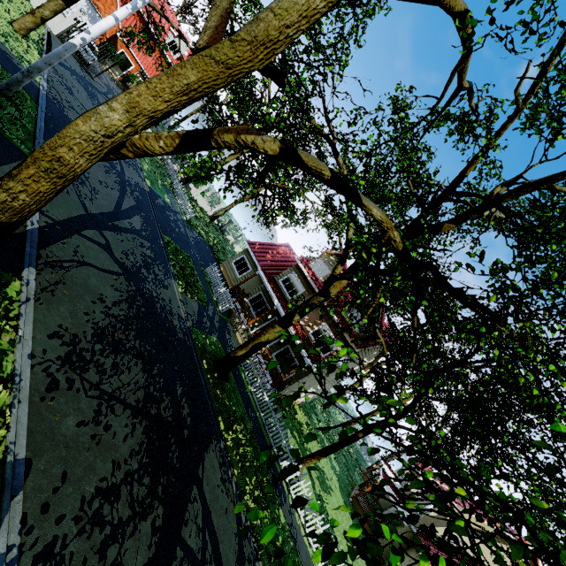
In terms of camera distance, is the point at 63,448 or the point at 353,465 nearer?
the point at 63,448

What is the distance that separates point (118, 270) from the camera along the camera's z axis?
10289 millimetres

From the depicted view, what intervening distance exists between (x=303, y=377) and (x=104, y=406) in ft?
44.7

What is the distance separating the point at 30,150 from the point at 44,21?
32.3 feet

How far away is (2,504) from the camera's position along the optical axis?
4.02m

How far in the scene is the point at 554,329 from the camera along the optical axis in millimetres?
5719

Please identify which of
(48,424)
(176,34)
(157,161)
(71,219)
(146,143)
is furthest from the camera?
(176,34)

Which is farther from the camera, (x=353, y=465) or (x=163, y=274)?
(x=353, y=465)

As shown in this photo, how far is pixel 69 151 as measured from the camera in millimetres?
3822

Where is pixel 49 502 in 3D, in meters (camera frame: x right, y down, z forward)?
(-3.77, 3.54, 4.56)

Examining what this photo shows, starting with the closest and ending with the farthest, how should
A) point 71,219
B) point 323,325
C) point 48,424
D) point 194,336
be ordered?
point 48,424, point 71,219, point 194,336, point 323,325

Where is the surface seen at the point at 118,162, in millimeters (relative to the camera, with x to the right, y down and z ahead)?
(-9791, -7205, 16891)

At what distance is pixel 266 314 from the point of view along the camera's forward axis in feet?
64.0

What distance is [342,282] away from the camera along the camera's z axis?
44.1ft

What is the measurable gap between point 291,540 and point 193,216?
23.8 meters

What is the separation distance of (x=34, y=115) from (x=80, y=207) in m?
4.42

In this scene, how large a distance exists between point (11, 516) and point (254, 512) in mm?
4214

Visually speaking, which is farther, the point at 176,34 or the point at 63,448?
the point at 176,34

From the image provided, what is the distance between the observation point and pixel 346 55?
14.5 m

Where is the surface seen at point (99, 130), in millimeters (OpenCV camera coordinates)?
(-2444, -2032, 3770)

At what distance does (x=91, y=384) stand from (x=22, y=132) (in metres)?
9.11

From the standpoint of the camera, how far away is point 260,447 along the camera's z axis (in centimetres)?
1275

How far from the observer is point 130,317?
9.34m
